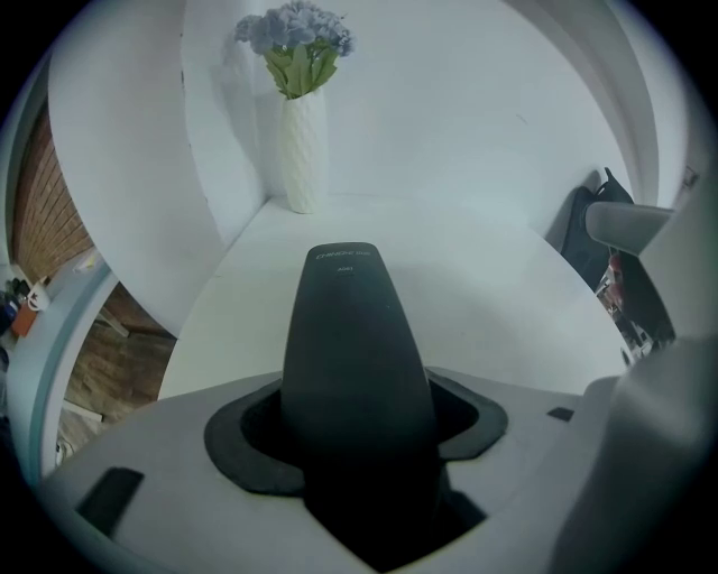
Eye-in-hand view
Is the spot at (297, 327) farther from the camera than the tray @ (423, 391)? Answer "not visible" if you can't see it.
not visible
Where along the depth axis is the tabletop @ (504, 302), counting from the camera? (in centimeters) Leave out the unit. Answer "not visible" if you can't see it.
18.1
